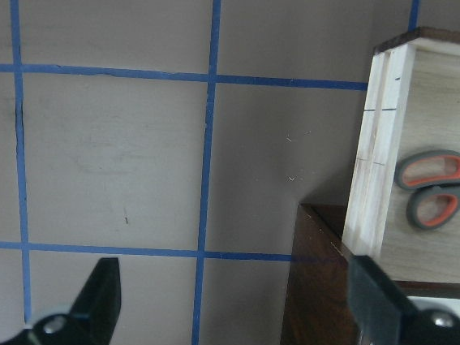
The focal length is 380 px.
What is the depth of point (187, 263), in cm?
51.4
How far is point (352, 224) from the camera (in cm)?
38.9
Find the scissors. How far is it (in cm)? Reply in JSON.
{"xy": [428, 172], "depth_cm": 39.9}
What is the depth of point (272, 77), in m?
0.472
